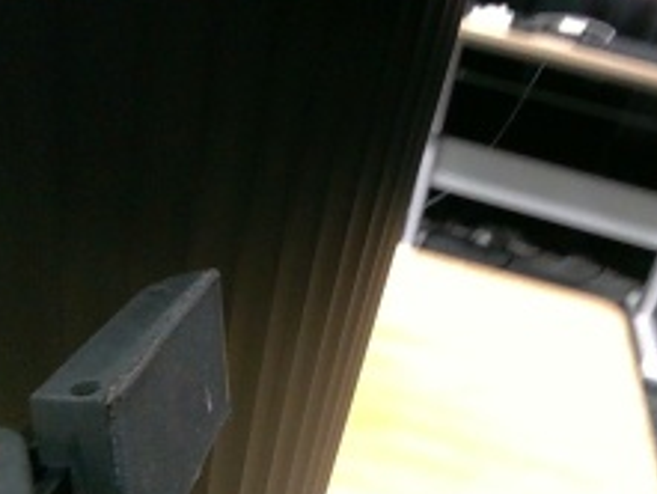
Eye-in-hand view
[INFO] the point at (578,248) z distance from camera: 83 in
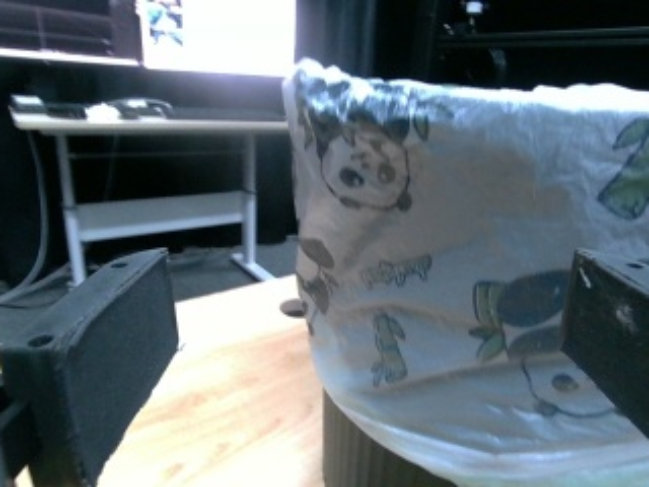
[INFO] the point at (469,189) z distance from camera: 6 in
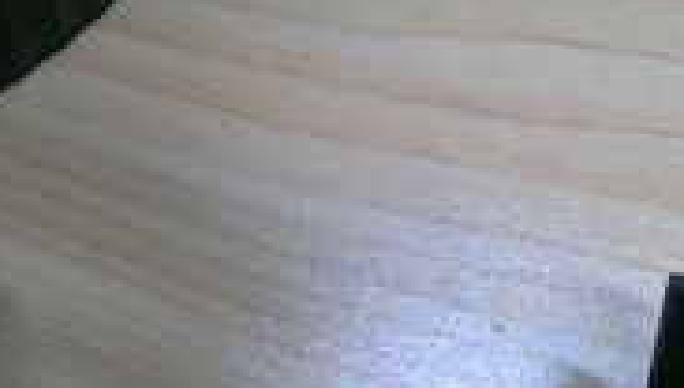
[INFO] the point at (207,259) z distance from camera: 4 in
